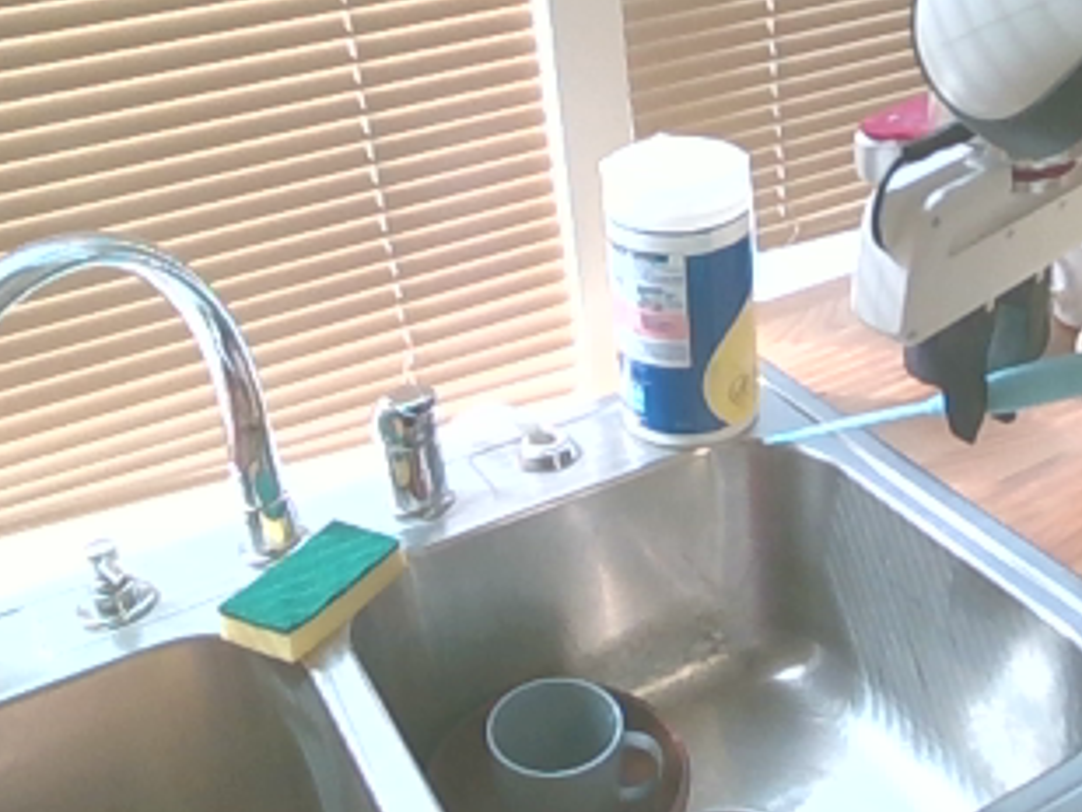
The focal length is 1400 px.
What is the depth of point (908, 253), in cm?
63.3
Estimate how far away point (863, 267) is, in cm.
65.5
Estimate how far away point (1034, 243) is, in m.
0.704
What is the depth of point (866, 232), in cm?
64.9
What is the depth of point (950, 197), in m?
0.636
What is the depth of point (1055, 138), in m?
0.512
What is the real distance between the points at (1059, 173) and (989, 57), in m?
0.182
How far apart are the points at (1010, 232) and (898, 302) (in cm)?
7.9
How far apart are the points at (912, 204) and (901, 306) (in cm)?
4.8
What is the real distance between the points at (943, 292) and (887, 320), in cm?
3.1
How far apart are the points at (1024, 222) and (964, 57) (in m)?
0.196
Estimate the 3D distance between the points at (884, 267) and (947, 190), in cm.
4.6
